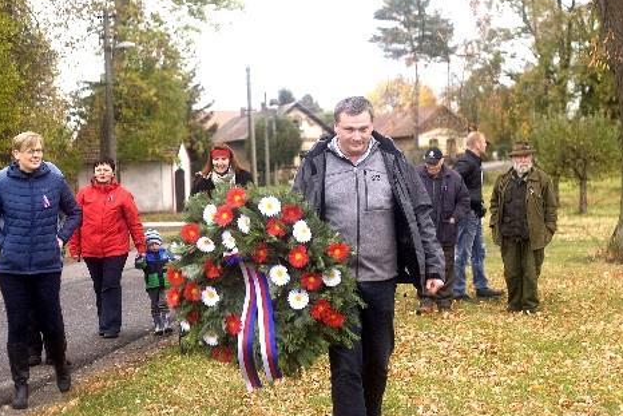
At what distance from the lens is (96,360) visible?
914 cm

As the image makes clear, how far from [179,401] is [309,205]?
9.18 ft

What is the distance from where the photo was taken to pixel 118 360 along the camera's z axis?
9082 millimetres

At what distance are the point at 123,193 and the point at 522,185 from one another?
4.46m

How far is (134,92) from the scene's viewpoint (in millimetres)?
40313

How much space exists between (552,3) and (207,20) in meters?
17.7

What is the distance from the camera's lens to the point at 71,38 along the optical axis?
33.2 m

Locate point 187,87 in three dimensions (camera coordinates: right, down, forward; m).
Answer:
(-7.01, -6.85, 52.37)

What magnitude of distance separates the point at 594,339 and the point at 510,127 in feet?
136

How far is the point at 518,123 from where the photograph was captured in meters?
48.4

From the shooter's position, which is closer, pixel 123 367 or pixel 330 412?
pixel 330 412

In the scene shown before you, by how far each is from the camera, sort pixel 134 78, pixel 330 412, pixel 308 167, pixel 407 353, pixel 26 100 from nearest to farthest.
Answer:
pixel 308 167 < pixel 330 412 < pixel 407 353 < pixel 26 100 < pixel 134 78

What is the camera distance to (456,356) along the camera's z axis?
8.39 meters

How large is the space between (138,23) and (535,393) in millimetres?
32535

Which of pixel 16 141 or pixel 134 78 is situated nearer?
pixel 16 141

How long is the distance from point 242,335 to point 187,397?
99.9 inches

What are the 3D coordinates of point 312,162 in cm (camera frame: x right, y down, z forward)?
(0, -27, 537)

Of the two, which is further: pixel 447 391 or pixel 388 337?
pixel 447 391

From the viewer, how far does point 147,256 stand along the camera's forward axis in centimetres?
998

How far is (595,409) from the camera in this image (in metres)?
6.51

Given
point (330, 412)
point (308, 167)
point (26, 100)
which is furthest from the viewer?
point (26, 100)

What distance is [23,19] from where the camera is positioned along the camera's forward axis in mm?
28810

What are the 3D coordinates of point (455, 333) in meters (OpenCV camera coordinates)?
(1.51, 1.32, 9.55)
